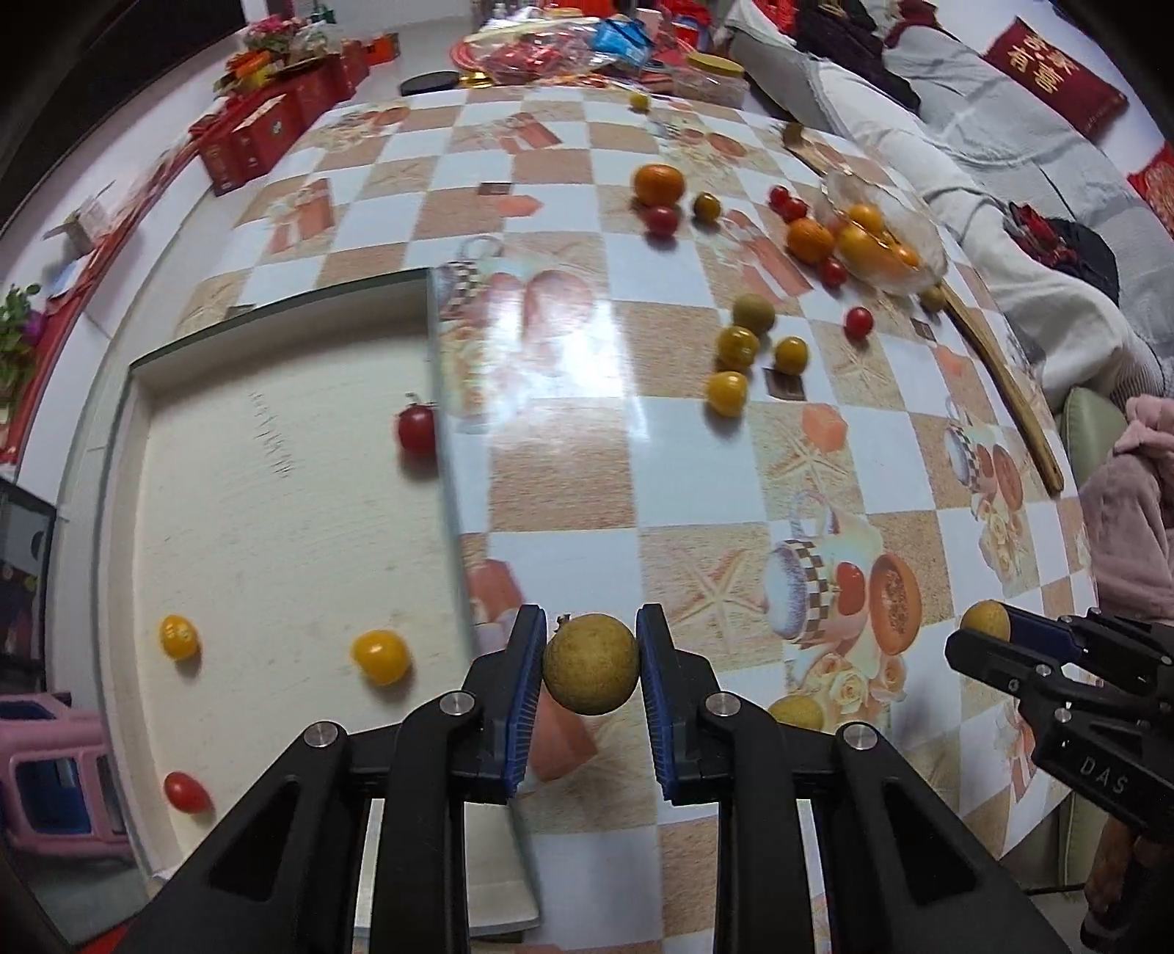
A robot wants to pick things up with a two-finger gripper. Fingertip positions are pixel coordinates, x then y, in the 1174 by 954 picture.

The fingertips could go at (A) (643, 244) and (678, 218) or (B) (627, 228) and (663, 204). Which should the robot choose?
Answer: A

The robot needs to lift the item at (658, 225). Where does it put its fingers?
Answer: [[627, 218], [693, 241]]

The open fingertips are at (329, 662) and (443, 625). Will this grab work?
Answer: Yes

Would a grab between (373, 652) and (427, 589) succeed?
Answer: No

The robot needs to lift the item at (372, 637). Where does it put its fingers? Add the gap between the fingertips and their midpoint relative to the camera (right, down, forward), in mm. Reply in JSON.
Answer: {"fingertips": [[388, 605], [391, 710]], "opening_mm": 43, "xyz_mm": [-81, 63, 160]}

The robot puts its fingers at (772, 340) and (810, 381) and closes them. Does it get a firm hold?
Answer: Yes

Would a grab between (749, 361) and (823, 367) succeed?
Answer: No

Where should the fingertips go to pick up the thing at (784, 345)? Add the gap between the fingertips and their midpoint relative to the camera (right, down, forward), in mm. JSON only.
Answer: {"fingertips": [[756, 341], [815, 387]], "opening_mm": 43, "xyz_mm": [111, -78, 232]}

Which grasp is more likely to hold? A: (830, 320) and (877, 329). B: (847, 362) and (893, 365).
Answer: A

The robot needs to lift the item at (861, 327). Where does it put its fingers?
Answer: [[832, 306], [878, 349]]

